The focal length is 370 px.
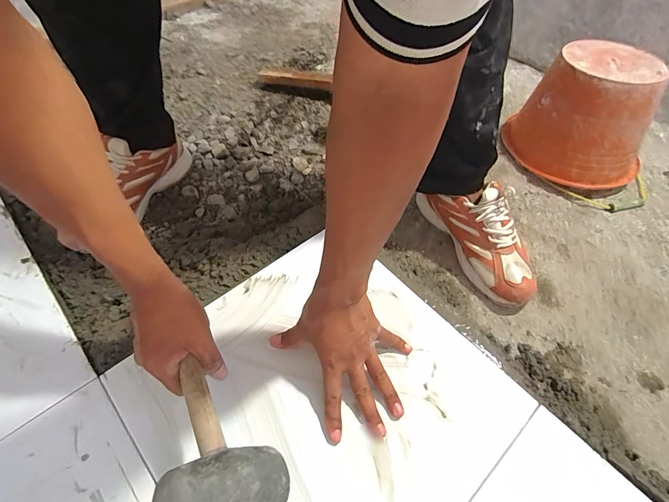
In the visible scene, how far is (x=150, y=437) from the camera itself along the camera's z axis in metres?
0.446

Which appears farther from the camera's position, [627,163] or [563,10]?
[563,10]

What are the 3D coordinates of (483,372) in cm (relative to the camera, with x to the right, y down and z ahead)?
(20.3, 16.6, 50.5)

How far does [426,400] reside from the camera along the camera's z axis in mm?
484

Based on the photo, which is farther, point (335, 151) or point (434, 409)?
point (434, 409)

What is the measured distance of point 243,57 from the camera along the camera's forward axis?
1.066 m

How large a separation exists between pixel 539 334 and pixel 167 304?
1.780ft

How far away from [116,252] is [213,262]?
22.8cm

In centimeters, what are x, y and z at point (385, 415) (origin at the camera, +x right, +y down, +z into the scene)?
(6.4, 20.5, 46.4)

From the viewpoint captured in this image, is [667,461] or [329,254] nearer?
[329,254]

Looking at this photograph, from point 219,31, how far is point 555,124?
1004 mm

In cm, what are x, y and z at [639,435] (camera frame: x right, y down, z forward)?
(42.1, 25.5, 50.7)

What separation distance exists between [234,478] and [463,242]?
481 mm

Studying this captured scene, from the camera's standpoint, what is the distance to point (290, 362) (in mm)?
501

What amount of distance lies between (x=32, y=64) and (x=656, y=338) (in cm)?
84.8

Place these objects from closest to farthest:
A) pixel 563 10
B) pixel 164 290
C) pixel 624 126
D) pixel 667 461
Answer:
pixel 164 290 < pixel 667 461 < pixel 624 126 < pixel 563 10

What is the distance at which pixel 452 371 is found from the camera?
0.510 meters

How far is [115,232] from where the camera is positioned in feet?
1.154

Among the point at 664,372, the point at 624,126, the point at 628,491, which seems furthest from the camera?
the point at 624,126

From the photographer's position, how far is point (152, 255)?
388mm

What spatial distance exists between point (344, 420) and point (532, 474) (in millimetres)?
252

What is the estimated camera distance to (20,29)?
0.905 ft

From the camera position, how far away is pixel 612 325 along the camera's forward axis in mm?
598
